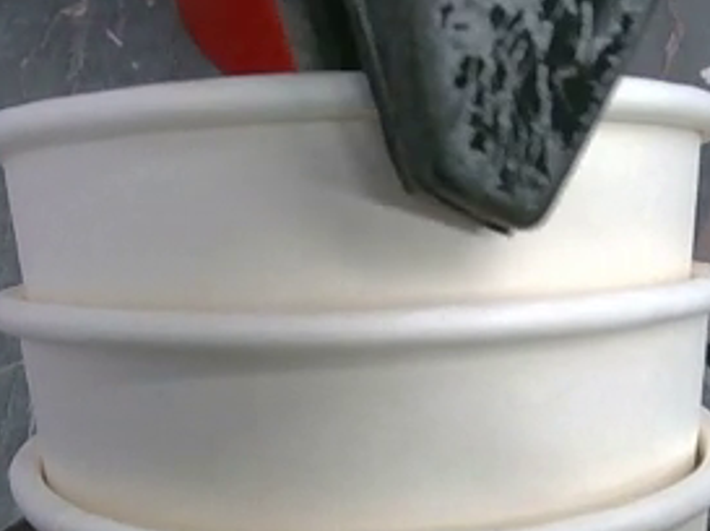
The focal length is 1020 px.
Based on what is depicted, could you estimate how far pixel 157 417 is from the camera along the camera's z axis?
0.274 ft

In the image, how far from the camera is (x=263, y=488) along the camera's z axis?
81 mm

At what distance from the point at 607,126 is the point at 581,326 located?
0.64 inches

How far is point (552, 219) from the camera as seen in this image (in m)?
0.081

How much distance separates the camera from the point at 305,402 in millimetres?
79

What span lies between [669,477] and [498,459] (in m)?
0.022

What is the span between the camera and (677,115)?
0.289ft

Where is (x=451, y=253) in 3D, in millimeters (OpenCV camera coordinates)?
(7, -1, 79)

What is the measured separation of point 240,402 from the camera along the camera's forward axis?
0.080m

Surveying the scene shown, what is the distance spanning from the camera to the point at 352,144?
3.07 inches

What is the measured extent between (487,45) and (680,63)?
0.330 m

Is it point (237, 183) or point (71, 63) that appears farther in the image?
point (71, 63)

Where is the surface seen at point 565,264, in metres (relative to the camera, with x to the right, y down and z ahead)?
(0.017, 0.000, 0.082)

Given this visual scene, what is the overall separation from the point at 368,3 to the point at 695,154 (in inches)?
1.56

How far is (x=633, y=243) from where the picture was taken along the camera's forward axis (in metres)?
0.087

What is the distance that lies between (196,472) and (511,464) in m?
0.026

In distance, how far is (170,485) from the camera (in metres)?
0.084

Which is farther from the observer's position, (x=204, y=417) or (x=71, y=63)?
(x=71, y=63)

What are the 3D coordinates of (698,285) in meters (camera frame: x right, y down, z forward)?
(0.031, 0.002, 0.092)

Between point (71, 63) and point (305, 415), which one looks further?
point (71, 63)

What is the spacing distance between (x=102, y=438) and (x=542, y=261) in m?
0.040
